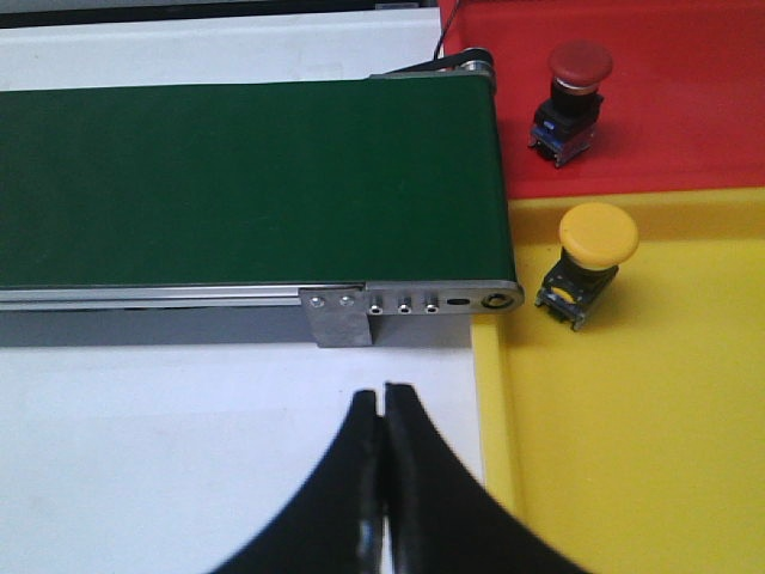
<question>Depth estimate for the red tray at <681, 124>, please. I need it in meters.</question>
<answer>Its depth is about 0.433 m.</answer>
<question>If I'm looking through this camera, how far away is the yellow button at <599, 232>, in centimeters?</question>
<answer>The camera is 29.5 cm from the yellow button at <599, 232>.</answer>
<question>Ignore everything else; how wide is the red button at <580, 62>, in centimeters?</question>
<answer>roughly 3.7 cm</answer>
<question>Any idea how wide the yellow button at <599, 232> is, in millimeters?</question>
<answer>The yellow button at <599, 232>: about 37 mm.</answer>
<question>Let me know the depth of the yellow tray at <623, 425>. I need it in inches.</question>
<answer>12.6 in or so.</answer>
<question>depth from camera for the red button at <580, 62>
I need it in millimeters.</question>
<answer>About 361 mm from the camera.</answer>
